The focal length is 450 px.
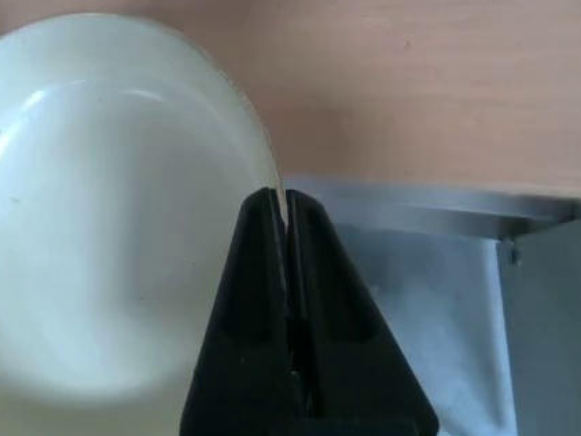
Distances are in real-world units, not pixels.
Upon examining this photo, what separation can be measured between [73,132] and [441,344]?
0.889m

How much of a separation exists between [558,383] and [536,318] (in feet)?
0.271

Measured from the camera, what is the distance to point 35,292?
18.6 centimetres

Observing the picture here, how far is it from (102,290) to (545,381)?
23.47 inches

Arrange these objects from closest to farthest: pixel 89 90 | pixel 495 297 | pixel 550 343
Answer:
pixel 89 90, pixel 550 343, pixel 495 297

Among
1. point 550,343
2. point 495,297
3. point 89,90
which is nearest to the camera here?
point 89,90

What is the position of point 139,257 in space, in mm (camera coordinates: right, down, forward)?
(-64, 17, 185)

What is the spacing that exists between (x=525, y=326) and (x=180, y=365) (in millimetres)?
616

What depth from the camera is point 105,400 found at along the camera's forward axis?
0.178 meters

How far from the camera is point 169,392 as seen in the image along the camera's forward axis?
0.174 metres

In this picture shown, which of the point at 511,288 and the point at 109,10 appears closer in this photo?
the point at 109,10

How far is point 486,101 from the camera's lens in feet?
0.655

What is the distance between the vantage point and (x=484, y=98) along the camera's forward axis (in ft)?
0.655

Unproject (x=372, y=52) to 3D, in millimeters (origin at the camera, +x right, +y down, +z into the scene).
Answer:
(38, -77, 212)

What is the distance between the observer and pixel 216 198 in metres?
0.177

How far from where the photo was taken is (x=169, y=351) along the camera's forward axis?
18.0 centimetres

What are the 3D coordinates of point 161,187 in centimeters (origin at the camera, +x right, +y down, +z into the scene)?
(-5.4, -1.3, 18.3)

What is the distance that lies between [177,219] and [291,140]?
0.068m

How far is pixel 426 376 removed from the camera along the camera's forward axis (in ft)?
3.048

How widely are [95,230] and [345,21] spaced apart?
0.496 ft

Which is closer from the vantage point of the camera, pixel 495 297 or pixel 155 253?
pixel 155 253

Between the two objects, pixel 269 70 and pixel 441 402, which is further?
pixel 441 402

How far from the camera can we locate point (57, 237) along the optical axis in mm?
188
